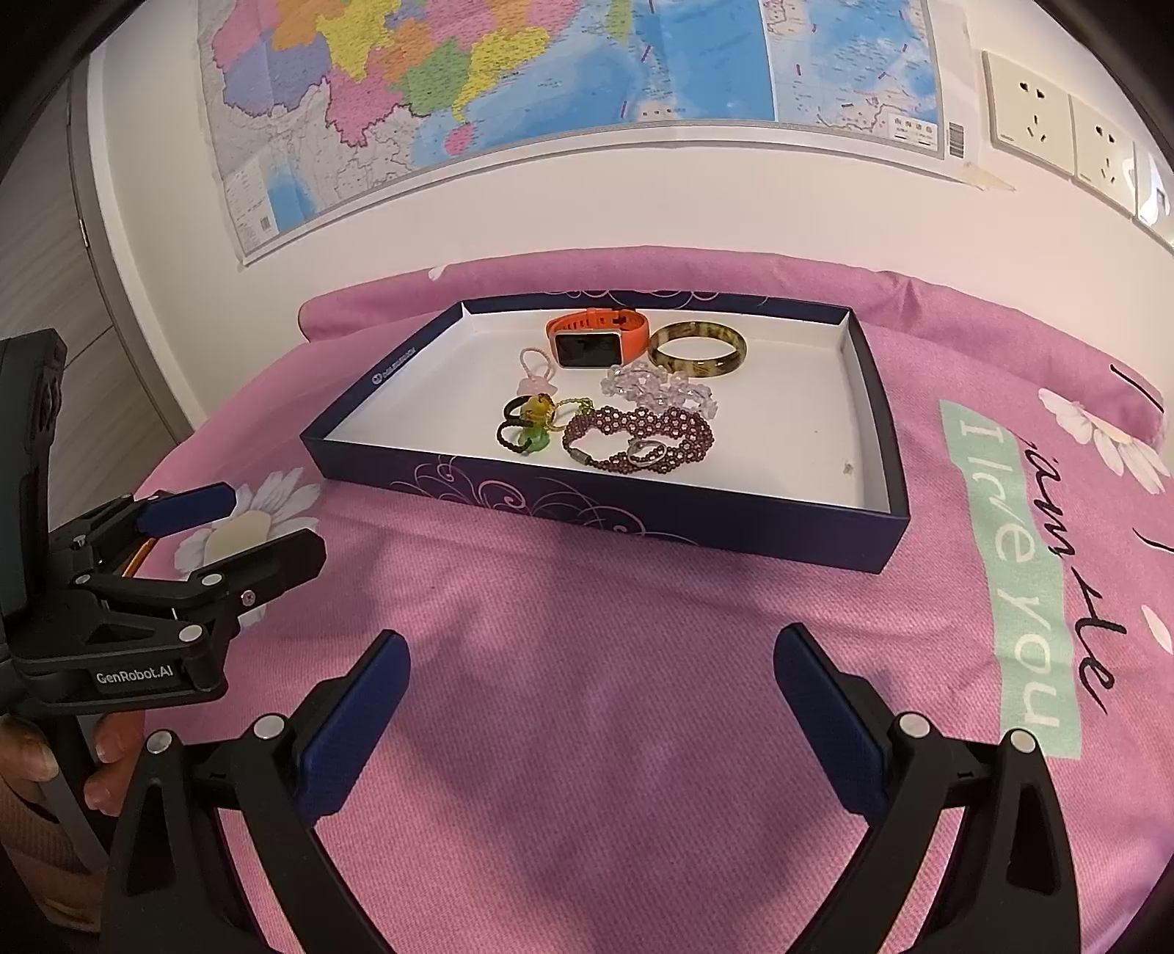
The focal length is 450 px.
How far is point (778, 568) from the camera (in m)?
0.153
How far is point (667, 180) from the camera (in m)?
0.285
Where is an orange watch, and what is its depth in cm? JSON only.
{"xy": [596, 336], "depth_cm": 25.2}
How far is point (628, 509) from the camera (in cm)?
16.4
